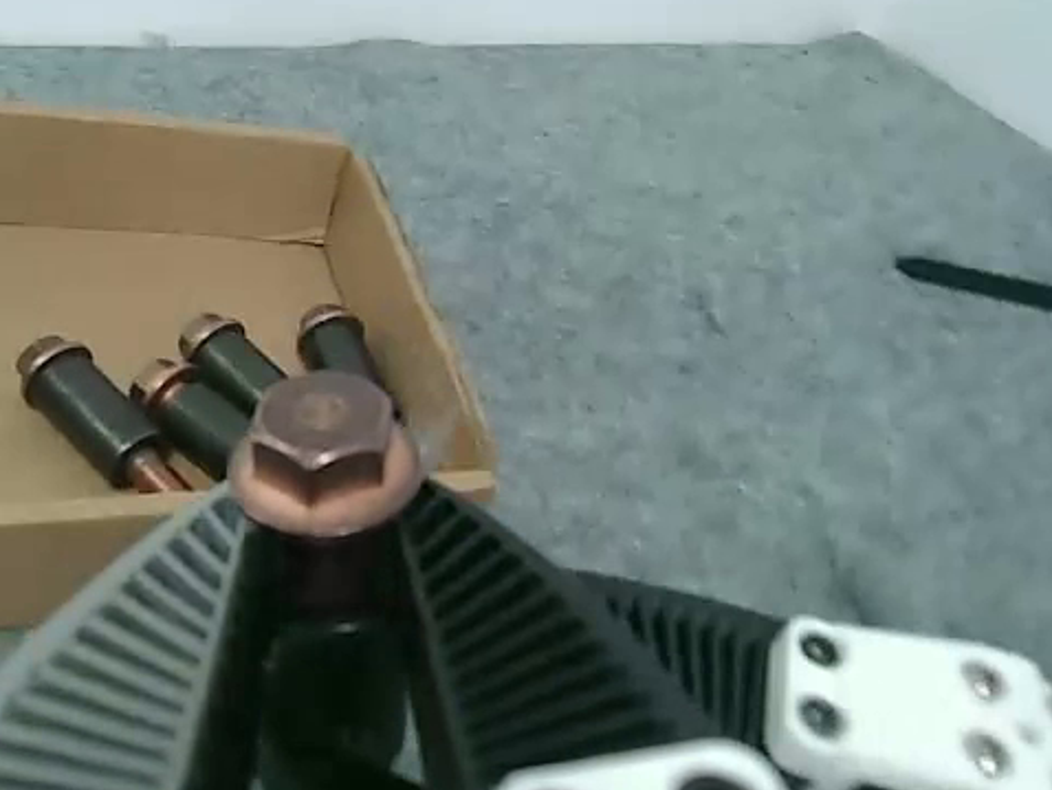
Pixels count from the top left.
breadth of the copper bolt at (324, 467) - 21 mm
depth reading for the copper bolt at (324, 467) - 112 mm
